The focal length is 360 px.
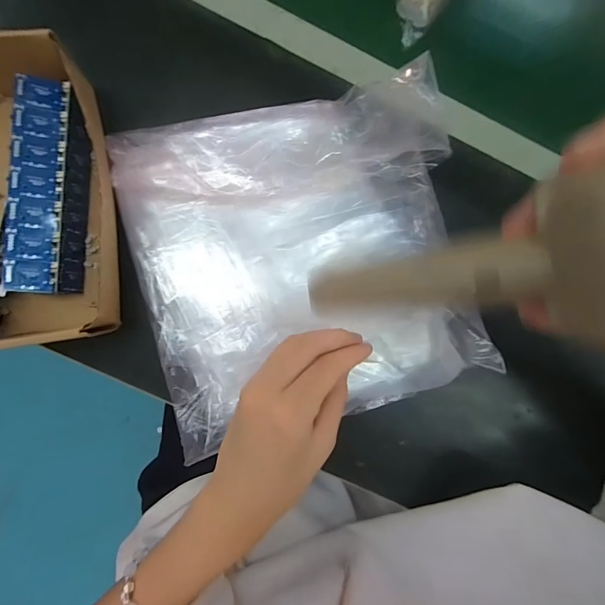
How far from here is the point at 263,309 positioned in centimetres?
28.4

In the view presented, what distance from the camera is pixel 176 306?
0.280 meters

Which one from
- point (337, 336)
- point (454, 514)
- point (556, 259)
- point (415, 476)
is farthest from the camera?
point (415, 476)

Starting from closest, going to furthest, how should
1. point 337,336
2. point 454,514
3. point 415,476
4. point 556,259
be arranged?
point 556,259 → point 337,336 → point 454,514 → point 415,476

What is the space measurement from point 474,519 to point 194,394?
22.6 centimetres

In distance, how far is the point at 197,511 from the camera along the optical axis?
0.746ft

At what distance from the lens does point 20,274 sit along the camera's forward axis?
243 mm

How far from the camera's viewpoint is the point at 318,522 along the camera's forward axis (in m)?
0.321

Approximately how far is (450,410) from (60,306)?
13.24 inches

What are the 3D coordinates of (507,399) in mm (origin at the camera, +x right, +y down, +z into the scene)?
(178, 84, 310)

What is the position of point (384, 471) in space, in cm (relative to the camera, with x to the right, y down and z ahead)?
(6.7, 14.0, 29.6)

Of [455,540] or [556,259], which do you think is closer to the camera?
[556,259]

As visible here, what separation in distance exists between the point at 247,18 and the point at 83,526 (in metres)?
2.521

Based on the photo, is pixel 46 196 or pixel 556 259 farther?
pixel 46 196

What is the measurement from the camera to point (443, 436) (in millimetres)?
306

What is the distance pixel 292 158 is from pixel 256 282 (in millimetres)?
98

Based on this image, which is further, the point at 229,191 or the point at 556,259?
the point at 229,191

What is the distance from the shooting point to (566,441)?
30.9 centimetres

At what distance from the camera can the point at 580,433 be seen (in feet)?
1.020

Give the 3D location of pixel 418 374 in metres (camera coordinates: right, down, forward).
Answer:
(0.091, 0.057, 0.281)

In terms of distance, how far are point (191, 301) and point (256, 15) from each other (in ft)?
0.797

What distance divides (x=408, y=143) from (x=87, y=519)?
2512mm

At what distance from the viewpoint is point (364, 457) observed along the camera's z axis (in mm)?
297
